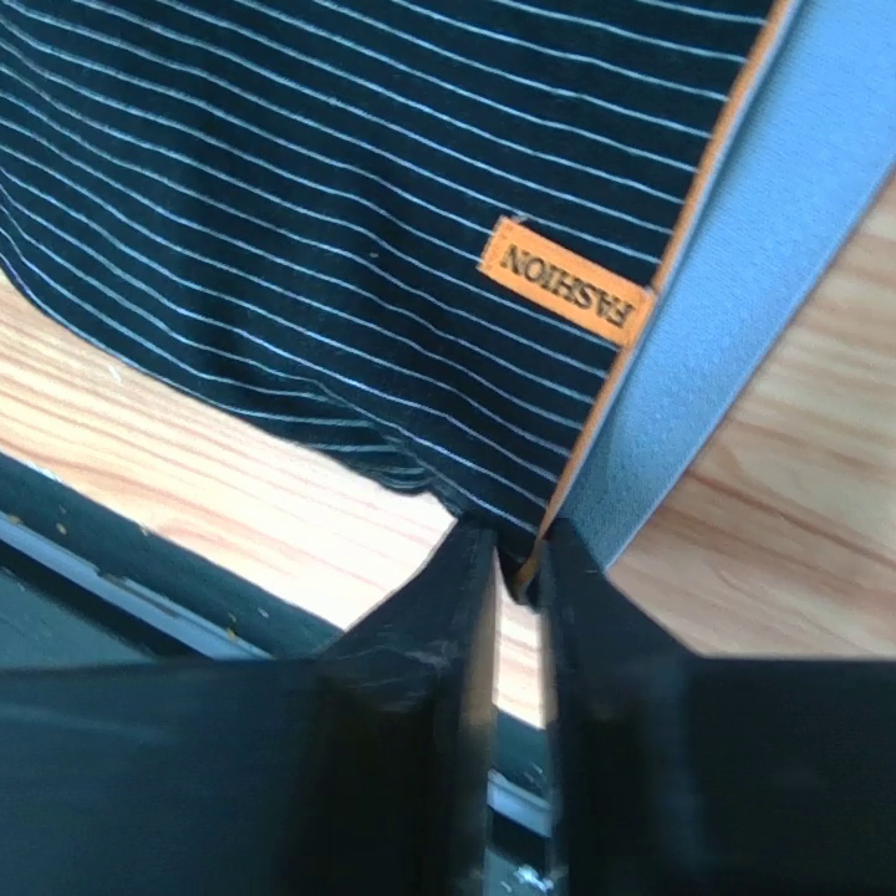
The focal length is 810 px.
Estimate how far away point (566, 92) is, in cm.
12.4
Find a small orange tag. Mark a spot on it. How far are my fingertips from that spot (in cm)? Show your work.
Where the fingertips would meet: pixel (522, 538), depth ≈ 14.9 cm
Small orange tag: pixel (528, 263), depth ≈ 13.6 cm
Forward = object depth - fingertip depth = 13.6 - 14.9 = -1.3 cm
Right of the fingertips ≈ 0.1 cm
Down from the fingertips ≈ -4.8 cm
Total distance = √(forward² + right² + down²) = √((-1.3)² + 0.1² + (-4.8)²) = 5.0 cm
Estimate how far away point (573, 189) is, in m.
0.129
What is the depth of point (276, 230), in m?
0.150
